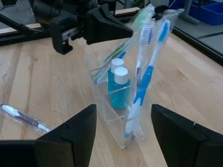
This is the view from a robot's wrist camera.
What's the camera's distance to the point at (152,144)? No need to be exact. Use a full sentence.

The range from the camera to the point at (152,144) is 10 in.

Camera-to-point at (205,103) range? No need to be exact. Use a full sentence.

In this image, the depth of the point at (205,103) is roughly 12 in.

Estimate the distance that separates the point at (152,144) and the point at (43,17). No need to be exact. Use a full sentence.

The direct distance between the point at (152,144) and the point at (43,17) works out to 12 in.

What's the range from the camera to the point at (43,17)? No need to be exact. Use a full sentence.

From where the picture was taken, the point at (43,17) is about 11 in away.

